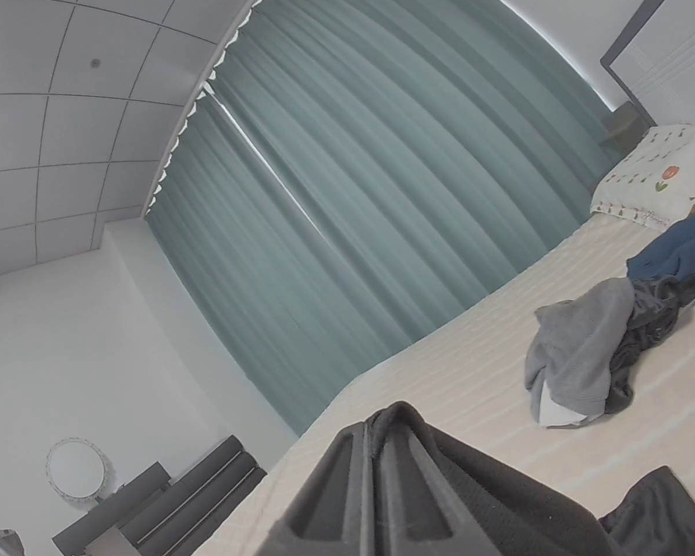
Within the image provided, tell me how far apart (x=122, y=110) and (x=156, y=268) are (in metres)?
1.515

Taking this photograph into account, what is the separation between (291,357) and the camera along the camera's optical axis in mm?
2383

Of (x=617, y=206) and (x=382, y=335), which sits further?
(x=382, y=335)

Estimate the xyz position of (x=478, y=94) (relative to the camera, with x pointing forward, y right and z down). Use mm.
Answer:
(1306, 661, -938)

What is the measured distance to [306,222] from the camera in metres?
1.971

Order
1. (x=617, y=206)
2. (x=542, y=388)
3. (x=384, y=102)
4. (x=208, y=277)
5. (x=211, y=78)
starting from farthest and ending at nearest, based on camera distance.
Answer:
(x=208, y=277) > (x=211, y=78) > (x=384, y=102) > (x=617, y=206) > (x=542, y=388)

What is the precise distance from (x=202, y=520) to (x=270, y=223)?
7.437 feet

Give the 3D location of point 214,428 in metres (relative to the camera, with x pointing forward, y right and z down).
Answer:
(2.467, -1.215, 1.364)

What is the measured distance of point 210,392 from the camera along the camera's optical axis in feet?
8.025

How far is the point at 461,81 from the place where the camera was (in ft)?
4.327

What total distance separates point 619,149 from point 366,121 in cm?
136.8

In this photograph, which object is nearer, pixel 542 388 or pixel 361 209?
pixel 542 388

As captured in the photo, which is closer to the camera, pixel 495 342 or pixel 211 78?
pixel 495 342

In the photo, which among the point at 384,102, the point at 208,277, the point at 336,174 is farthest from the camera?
the point at 208,277

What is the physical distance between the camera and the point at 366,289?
1.901 metres

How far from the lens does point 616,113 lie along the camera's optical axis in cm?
94.9

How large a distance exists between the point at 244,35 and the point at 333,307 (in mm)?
2128

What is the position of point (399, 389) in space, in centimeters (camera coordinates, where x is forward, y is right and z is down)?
(105.8, 18.5, 40.9)

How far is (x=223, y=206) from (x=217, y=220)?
0.149 metres

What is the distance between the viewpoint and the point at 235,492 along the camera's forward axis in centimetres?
206.4

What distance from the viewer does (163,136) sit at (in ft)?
7.435

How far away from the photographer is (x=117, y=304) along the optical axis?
8.449 feet

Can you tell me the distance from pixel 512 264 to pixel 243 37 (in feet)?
7.920
